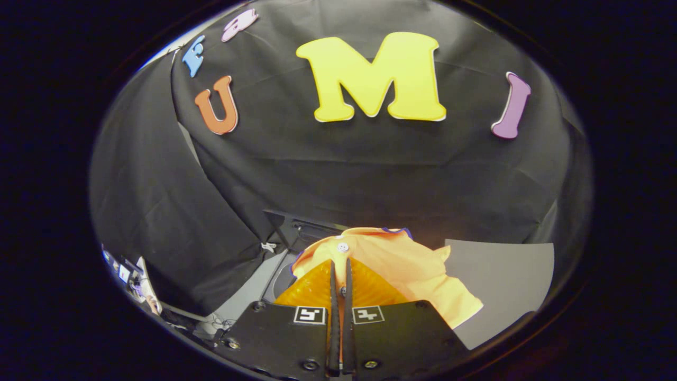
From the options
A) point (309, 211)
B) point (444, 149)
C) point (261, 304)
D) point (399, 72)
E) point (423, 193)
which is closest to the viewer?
point (261, 304)

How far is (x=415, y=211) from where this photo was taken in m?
0.679

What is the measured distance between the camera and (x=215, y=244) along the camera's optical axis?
910mm

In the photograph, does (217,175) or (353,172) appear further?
(217,175)

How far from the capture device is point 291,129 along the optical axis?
52.7 centimetres

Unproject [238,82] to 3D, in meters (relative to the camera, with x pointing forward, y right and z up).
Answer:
(0.387, -0.375, 0.453)

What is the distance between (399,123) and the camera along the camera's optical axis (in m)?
0.418

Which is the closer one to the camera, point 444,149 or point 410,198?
point 444,149

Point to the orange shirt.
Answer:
(401, 264)

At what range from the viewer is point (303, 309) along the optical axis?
60mm

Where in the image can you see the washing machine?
[296, 232]

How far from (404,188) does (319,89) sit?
474mm

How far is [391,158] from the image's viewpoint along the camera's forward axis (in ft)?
1.703

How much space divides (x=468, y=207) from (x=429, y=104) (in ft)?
1.650

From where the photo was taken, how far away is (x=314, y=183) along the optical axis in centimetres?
70.8

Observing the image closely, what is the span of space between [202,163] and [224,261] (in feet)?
2.908

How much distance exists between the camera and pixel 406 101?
1.171 feet

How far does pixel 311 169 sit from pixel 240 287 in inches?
56.78

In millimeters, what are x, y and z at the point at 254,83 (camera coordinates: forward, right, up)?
(392, -297, 419)
